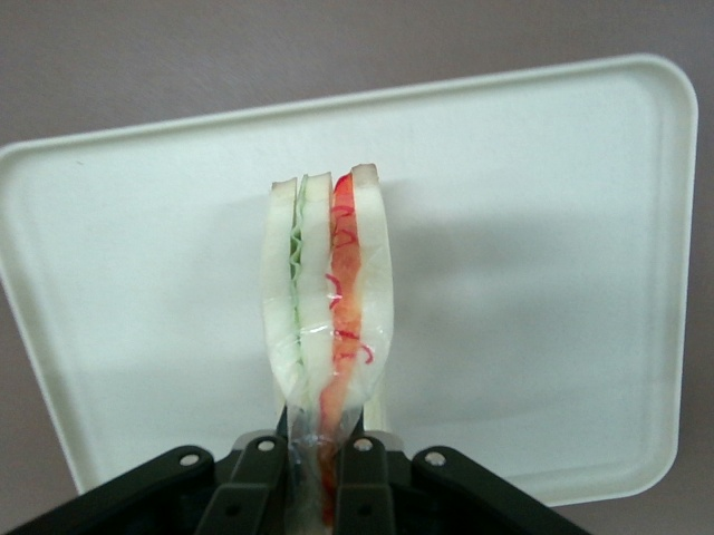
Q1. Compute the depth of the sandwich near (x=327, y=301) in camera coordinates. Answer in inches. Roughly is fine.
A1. 6

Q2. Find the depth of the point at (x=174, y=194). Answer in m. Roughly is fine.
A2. 0.24

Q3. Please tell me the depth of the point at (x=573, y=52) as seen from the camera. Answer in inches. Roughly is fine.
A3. 9

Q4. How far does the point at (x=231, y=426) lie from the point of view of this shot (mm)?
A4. 275

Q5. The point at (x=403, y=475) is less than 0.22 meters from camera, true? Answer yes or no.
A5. yes

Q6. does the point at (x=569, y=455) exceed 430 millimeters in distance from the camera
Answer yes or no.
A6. no

